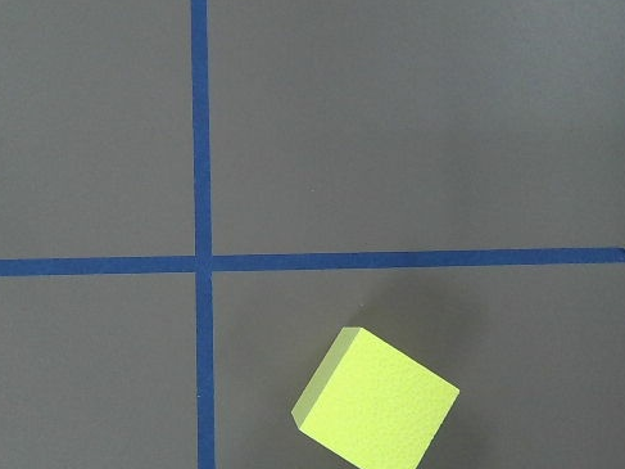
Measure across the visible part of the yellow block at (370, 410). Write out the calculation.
Actual size ≈ 5.9 cm
Endpoints: (342, 456), (406, 356)
Apparent size = √((406 - 342)² + (456 - 356)²) = 119 px
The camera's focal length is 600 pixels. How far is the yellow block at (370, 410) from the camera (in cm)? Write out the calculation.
Distance = focal length × actual size / apparent size = 600 × 5.9 / 119 = 29.7 cm
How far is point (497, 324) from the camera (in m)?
0.37
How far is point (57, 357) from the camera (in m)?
0.35
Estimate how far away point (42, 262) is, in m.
0.35
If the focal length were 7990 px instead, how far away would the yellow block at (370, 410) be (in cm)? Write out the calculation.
Distance = focal length × actual size / apparent size = 7990 × 5.9 / 119 = 396.1 cm
